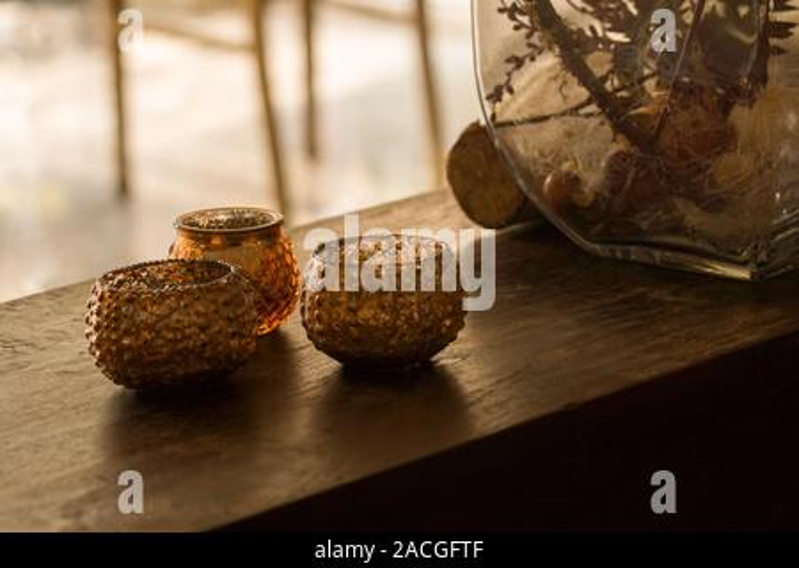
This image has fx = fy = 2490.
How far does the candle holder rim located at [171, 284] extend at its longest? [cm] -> Approx. 7.5 centimetres
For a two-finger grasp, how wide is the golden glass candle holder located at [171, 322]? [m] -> Approx. 0.088 metres
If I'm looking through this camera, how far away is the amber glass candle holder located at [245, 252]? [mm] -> Approx. 1386 millimetres
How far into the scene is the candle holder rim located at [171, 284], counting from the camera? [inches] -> Approx. 51.3 inches
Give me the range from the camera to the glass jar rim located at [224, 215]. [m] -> Approx. 1.428 metres
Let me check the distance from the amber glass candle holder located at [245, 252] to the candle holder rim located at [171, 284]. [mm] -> Approx. 92 millimetres
